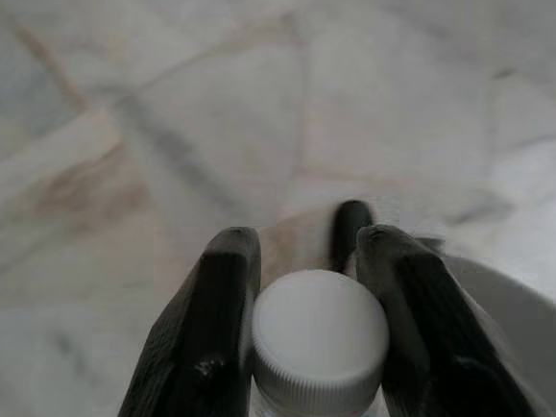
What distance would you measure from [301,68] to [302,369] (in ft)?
2.23

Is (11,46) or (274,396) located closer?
(274,396)

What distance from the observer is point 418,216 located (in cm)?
64.4

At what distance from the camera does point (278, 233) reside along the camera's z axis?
0.64m

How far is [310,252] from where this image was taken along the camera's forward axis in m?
0.64

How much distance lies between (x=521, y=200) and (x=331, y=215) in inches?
12.78

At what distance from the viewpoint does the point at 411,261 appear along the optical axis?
71 mm

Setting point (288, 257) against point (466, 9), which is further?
point (466, 9)

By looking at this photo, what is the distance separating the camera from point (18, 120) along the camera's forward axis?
77.3cm

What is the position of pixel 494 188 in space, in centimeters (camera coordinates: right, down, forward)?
(36.6, -3.3, 65.7)

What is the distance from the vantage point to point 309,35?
28.01 inches

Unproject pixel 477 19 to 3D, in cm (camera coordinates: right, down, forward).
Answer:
(40.6, -38.4, 78.9)

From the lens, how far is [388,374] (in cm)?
7.4

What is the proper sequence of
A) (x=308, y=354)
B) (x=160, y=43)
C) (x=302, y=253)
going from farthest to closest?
(x=160, y=43)
(x=302, y=253)
(x=308, y=354)

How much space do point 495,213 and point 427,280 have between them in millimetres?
673

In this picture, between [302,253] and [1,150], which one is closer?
[302,253]

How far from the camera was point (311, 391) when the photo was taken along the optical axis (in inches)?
2.63

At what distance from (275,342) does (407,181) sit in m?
0.62

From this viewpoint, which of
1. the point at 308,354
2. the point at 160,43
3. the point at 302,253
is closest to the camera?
the point at 308,354

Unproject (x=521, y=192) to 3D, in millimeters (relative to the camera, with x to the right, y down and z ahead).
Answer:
(414, -27, 658)

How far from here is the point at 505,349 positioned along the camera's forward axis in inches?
2.27

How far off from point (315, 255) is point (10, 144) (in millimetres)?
636

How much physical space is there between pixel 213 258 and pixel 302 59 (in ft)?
2.24
